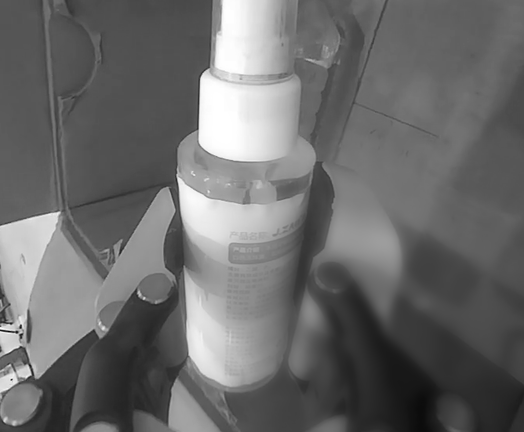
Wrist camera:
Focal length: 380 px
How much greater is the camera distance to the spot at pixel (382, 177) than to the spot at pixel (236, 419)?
Seen from the camera, the spot at pixel (382, 177) lies further off than the spot at pixel (236, 419) by about 2.7 inches.
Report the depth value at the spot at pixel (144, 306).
The estimated depth of the spot at pixel (144, 306) from the camera is 3.2 inches.
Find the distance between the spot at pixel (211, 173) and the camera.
Looking through the camera, the spot at pixel (211, 173) is about 3.8 inches away.
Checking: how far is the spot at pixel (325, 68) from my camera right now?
Judging by eye, the spot at pixel (325, 68) is 9.5 inches from the camera.
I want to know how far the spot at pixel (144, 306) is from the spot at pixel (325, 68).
The real-world distance between the spot at pixel (144, 306) and the spot at pixel (325, 68) is approximately 8.1 inches.
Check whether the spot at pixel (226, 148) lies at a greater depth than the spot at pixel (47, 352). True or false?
false
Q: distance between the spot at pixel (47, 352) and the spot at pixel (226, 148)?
The Euclidean distance from the spot at pixel (47, 352) to the spot at pixel (226, 148) measures 10.6 inches.
